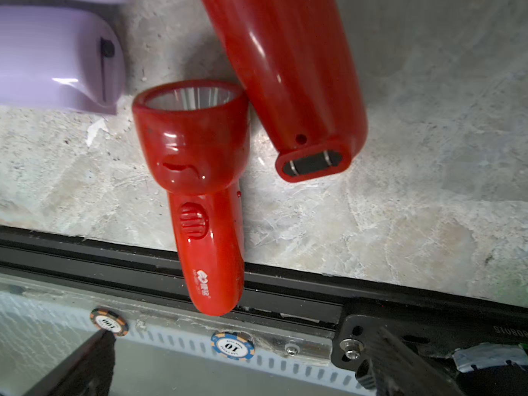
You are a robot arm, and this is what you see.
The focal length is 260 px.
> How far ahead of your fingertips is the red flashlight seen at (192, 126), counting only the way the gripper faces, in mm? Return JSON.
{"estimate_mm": 29}
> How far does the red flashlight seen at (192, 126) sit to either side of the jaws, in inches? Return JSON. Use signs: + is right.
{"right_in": -0.6}
